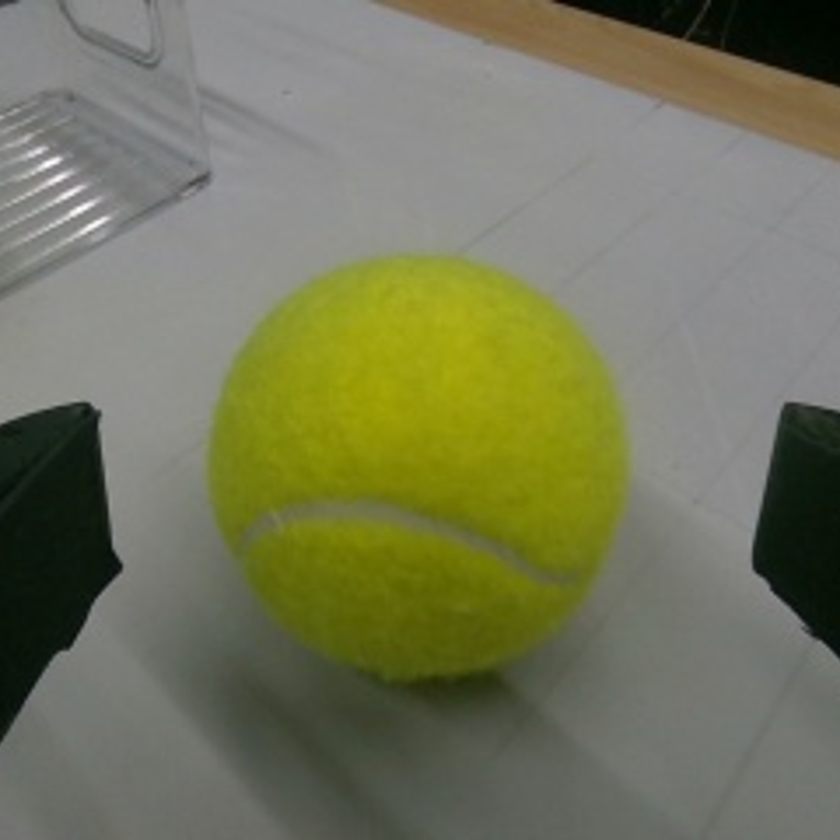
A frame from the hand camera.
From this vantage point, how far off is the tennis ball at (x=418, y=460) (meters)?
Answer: Estimated at 0.095 m.
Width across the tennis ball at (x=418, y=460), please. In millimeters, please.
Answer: About 61 mm, judging by the image.
